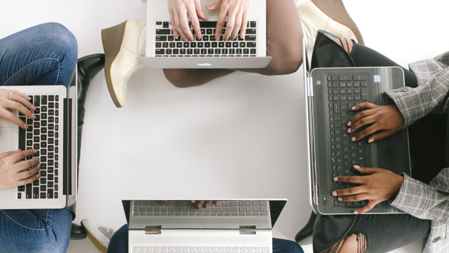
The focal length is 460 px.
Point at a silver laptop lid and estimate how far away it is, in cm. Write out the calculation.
Position in the image: (203, 216)
Endpoints: (126, 215), (280, 213)
Size in pixels = sqrt((280 - 126)^2 + (215 - 213)^2) = 154 px
Real size ≈ 37.6 cm
Depth = focal length * real size / size in pixels = 460 * 37.6 / 154 = 112.3 cm
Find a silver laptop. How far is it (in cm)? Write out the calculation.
Position in the image: (335, 137)
Endpoints: (346, 213), (349, 67)
Size in pixels = sqrt((349 - 346)^2 + (213 - 67)^2) = 146 px
Real size ≈ 37.5 cm
Depth = focal length * real size / size in pixels = 460 * 37.5 / 146 = 118.2 cm
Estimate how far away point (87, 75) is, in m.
1.411
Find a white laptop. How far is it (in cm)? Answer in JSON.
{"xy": [211, 241], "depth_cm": 115.0}
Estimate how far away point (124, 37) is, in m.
1.354
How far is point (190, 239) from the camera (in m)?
1.147
